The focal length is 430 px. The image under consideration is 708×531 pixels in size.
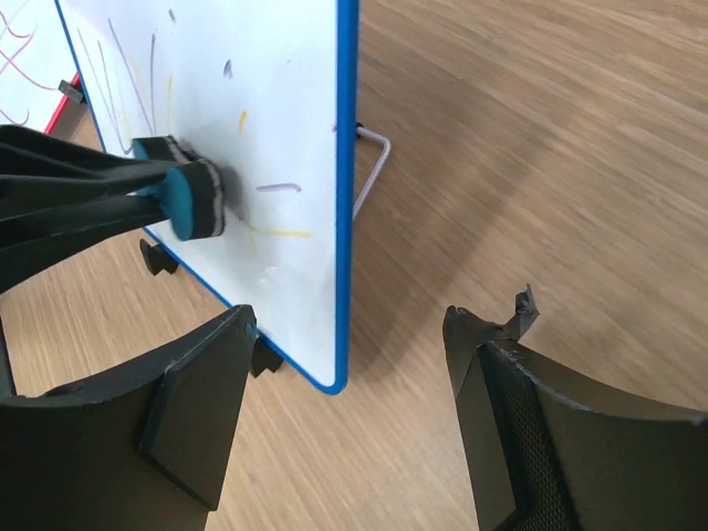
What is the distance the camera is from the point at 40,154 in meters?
0.20

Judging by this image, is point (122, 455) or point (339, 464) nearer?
point (122, 455)

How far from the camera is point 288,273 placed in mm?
217

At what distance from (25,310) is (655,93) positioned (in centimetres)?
64.1

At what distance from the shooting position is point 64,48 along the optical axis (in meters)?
0.50

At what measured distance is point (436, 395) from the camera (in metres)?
0.23

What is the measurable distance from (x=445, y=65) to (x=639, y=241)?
0.512 feet

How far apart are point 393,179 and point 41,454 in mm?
245

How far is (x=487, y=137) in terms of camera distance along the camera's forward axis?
0.812 ft

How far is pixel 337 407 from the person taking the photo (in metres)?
0.26

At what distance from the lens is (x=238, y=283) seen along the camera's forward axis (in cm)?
26.9

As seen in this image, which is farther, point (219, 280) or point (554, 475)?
point (219, 280)

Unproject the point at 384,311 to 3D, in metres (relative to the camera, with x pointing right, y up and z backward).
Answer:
(0.017, -0.028, -0.260)

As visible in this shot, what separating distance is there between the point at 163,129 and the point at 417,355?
20.1cm

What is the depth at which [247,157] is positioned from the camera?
201mm

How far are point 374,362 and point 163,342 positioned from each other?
205 mm

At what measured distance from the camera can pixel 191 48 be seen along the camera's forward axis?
0.651ft

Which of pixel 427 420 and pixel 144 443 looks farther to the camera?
pixel 427 420

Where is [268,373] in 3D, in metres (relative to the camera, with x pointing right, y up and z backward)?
(-0.060, -0.074, -0.298)

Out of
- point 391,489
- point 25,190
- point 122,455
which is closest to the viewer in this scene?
point 122,455

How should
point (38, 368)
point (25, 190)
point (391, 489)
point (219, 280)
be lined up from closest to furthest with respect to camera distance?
point (25, 190) < point (391, 489) < point (219, 280) < point (38, 368)

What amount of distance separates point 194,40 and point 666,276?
0.24 meters

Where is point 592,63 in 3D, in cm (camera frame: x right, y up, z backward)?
(12.4, 10.6, -22.5)
